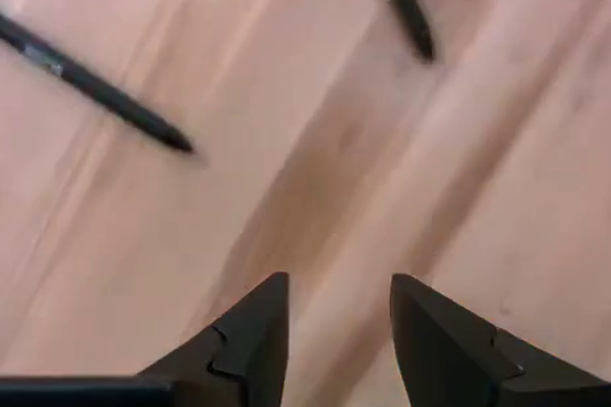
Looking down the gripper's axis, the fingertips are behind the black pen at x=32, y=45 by 106 millimeters.
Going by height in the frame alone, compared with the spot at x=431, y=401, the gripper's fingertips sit higher.
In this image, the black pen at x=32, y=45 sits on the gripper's left.
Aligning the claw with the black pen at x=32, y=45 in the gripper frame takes 133 millimeters to the left and 65 millimeters up.
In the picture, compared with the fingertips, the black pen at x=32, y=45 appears higher.
